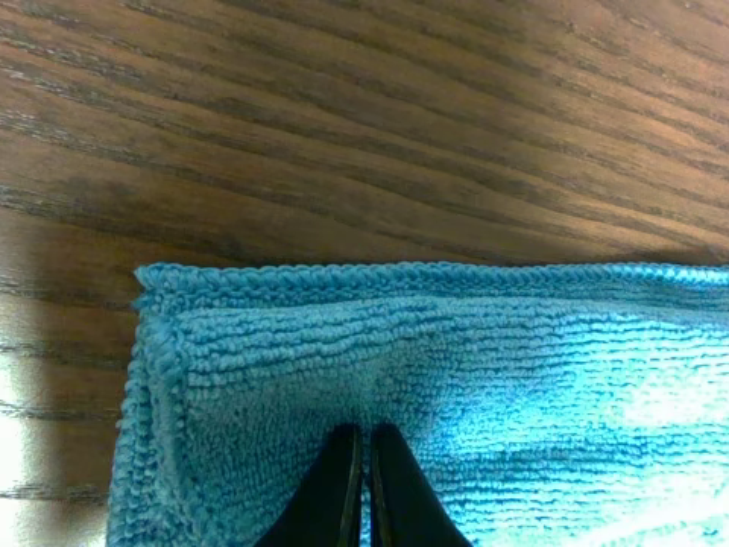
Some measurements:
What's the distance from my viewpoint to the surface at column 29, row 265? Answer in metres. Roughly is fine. About 0.08 metres
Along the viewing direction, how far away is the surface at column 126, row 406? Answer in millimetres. About 81 millimetres
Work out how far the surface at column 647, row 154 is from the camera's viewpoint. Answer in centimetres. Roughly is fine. About 12 centimetres
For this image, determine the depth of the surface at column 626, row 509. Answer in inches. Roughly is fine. About 4 inches
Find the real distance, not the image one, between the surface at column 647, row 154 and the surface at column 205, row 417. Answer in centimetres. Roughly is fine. About 12 centimetres
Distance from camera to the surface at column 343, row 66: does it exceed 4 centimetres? Yes
